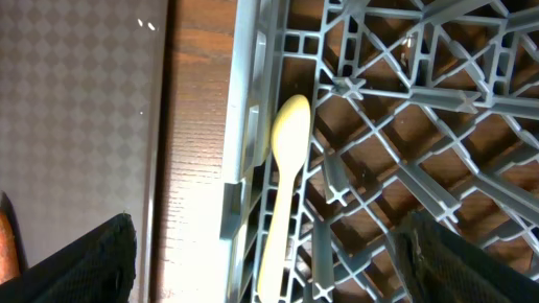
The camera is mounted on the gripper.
Input: Which way should the wrist camera pan, left or right, to bring the carrot to the middle of the image?
(A) left
(B) right
Output: A
Input: Stitching this image onto the right end of a panorama, would the carrot sit nearer the stitch line than the far edge?
(A) no
(B) yes
Output: B
